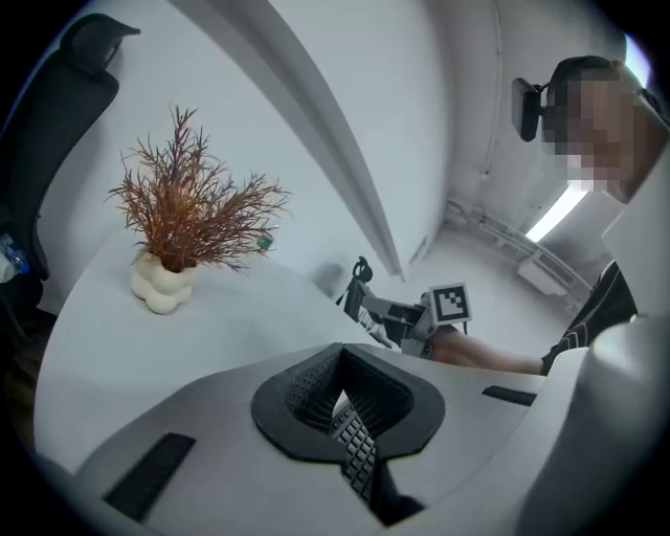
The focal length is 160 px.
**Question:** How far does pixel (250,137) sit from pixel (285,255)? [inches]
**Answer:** approx. 24.5in

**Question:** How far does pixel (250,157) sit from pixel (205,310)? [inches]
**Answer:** approx. 23.4in

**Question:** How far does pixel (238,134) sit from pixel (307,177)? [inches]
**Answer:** approx. 14.8in

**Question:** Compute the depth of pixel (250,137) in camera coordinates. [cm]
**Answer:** approx. 46.5cm

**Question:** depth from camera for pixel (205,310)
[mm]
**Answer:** approx. 246mm

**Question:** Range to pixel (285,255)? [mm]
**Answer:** approx. 908mm

